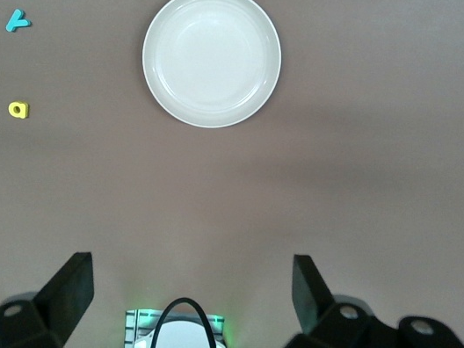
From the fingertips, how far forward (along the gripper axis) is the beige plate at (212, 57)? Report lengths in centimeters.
Approximately 35.8 centimetres.
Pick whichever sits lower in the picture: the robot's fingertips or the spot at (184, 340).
The spot at (184, 340) is lower in the picture.
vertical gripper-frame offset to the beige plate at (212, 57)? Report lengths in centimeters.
Estimate: 13.9 centimetres up.
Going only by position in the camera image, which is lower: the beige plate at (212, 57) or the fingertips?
The fingertips are lower in the camera image.
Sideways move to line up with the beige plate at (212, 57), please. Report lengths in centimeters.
About 0.5 centimetres right, I think.
